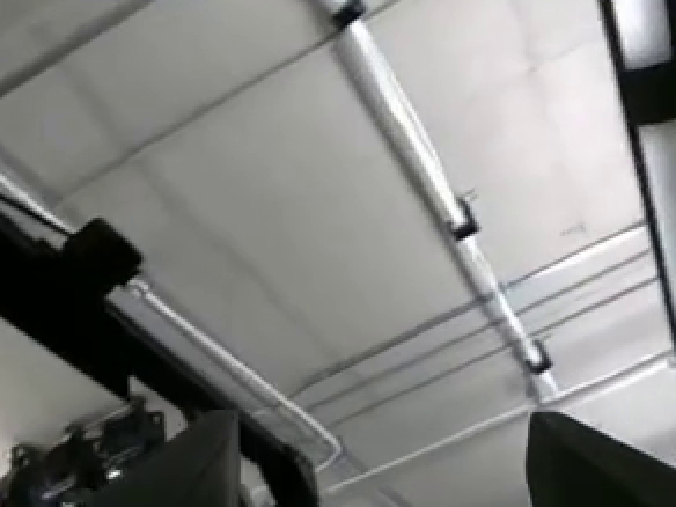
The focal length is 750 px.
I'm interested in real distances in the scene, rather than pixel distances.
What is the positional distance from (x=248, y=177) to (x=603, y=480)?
217.5cm

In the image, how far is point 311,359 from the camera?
286.4 centimetres

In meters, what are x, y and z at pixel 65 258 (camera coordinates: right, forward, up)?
(-0.218, 0.590, -0.004)

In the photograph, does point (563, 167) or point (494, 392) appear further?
point (494, 392)

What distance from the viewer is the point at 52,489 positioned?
2.764 meters

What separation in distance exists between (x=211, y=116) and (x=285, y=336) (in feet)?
3.225

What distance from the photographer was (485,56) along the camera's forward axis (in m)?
2.091

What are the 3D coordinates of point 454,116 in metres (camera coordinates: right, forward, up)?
(0.337, 2.214, 0.392)

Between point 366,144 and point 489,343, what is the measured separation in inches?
46.45

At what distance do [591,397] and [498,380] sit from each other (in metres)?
0.471

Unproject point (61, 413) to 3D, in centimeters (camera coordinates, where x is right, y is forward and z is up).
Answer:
(-107.0, 279.8, -61.7)

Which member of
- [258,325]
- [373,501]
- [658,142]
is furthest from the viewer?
[373,501]

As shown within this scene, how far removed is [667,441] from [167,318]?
2.651 meters

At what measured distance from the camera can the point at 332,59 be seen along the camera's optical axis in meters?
2.008

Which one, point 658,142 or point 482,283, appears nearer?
point 658,142

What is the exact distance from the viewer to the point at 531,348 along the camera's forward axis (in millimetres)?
3043

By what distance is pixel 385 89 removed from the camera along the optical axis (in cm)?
206.3

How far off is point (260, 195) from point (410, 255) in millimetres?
602

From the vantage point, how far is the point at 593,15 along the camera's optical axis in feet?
6.808

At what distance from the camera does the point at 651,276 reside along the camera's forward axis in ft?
9.519

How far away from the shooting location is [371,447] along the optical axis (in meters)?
3.410

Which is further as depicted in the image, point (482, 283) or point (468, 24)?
point (482, 283)

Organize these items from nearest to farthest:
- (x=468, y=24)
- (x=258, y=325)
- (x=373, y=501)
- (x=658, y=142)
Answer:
(x=658, y=142), (x=468, y=24), (x=258, y=325), (x=373, y=501)
